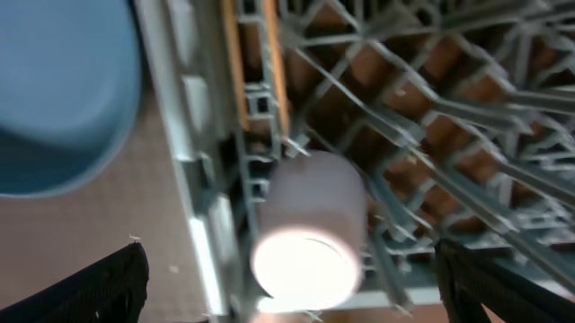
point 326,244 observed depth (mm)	143
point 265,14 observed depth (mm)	189
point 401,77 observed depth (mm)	196
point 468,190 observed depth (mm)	182
